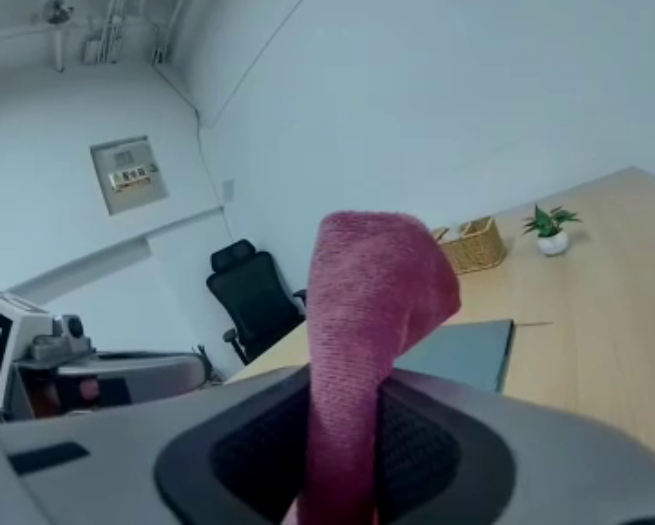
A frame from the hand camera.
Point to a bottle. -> Not visible.
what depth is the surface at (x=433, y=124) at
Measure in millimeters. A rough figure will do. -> 1021
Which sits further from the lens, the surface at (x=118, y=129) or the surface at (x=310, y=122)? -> surface at (x=118, y=129)
